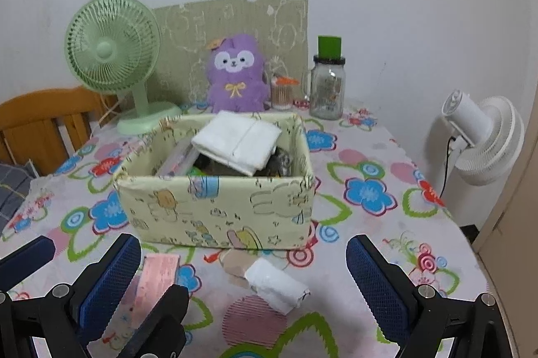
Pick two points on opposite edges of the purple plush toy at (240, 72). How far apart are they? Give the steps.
Physical size ≈ 13.1 cm
Edges: (206, 73), (263, 72)
Size in pixels = √((263 − 206)² + (73 − 72)²) = 57 px
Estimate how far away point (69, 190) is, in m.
0.378
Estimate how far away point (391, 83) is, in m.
0.617
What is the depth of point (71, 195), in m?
0.366
